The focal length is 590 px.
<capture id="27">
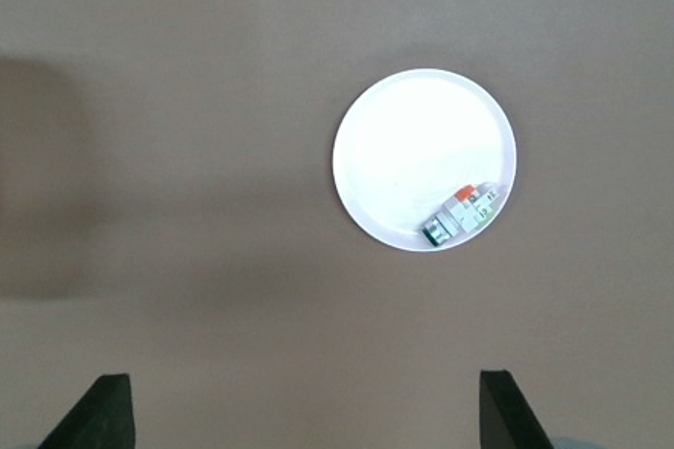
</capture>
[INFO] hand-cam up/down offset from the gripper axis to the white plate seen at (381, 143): up 3.3 cm
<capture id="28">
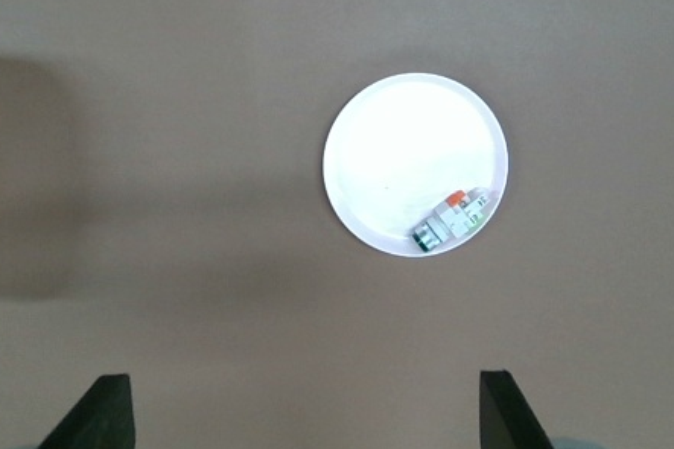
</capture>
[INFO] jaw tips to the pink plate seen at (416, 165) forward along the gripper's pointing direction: 44.0 cm
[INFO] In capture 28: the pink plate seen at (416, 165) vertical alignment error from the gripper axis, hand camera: up 1.2 cm
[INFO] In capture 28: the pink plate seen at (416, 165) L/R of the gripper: right
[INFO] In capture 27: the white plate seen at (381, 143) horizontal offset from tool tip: right 5.1 cm
